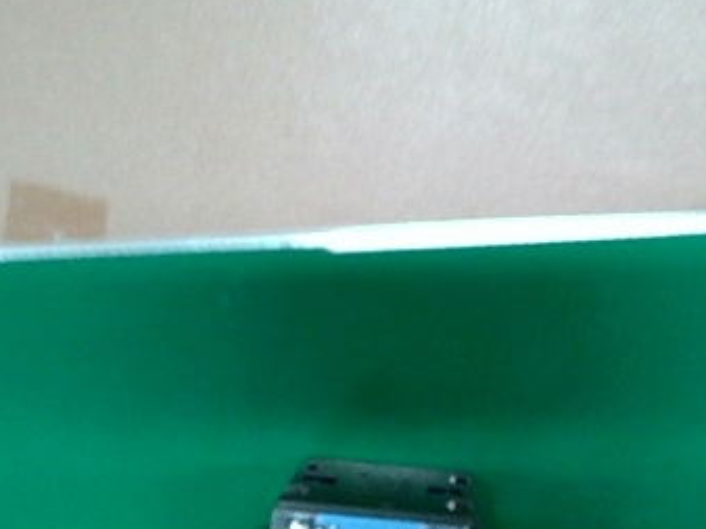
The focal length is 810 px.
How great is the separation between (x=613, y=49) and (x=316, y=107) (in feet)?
0.26

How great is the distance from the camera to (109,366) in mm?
161

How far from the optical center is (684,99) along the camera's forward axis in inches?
7.94

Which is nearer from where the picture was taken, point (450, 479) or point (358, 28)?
point (450, 479)

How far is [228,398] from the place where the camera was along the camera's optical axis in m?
0.16

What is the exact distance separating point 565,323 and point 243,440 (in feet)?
0.21

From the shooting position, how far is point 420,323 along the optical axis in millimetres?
149

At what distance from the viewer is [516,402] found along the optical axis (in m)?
0.15

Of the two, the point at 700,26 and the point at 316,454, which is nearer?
the point at 316,454

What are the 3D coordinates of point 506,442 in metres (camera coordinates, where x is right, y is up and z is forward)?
(0.029, -0.033, 0.149)

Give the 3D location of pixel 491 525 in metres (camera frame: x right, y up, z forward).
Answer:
(0.027, -0.050, 0.151)

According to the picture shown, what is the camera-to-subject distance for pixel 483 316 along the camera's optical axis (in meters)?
0.15

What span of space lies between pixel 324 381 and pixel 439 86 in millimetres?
95

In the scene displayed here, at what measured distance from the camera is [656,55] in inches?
7.95

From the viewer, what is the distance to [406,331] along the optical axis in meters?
0.15

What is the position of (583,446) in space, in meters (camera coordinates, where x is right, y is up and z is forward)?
(0.043, -0.034, 0.146)

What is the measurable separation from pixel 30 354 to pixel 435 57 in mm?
121

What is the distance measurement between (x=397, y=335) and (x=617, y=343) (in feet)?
0.13

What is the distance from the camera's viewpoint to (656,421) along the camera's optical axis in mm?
143

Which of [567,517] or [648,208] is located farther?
[648,208]

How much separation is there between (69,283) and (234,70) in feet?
0.28
